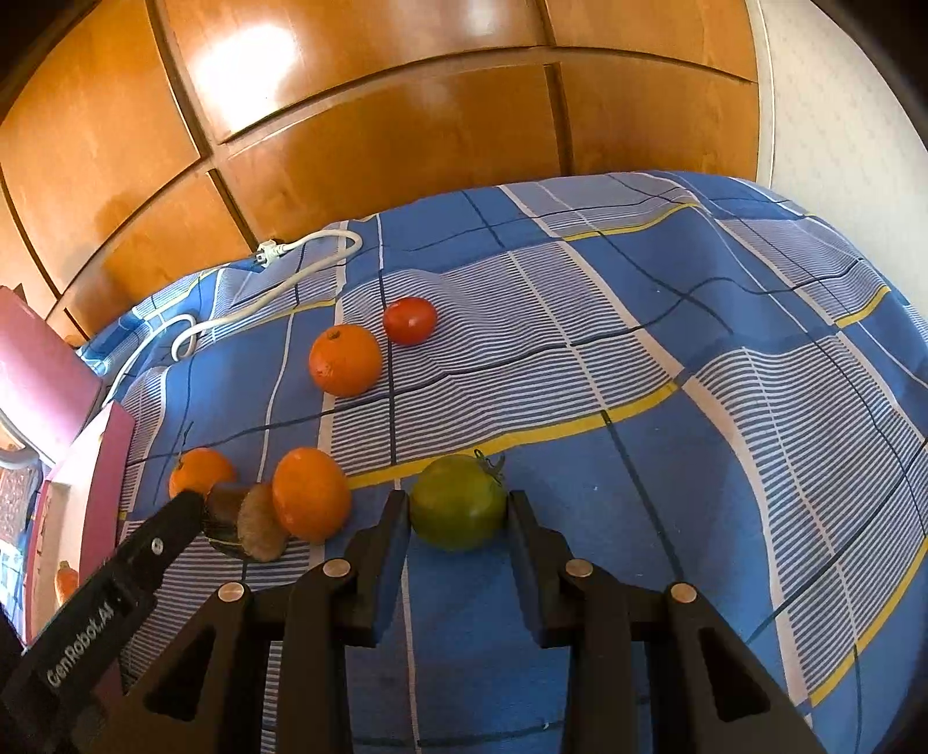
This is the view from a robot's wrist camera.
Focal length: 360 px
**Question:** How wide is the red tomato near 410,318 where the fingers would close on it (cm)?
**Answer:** 2.9

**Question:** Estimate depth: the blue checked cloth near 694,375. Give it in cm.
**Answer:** 13.1

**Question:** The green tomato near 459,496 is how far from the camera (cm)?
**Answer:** 10.4

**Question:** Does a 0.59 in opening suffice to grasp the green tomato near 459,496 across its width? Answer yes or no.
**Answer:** no

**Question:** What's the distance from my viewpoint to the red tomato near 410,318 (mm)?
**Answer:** 189

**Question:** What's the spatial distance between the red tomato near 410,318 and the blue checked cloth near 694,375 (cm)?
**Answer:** 14.5

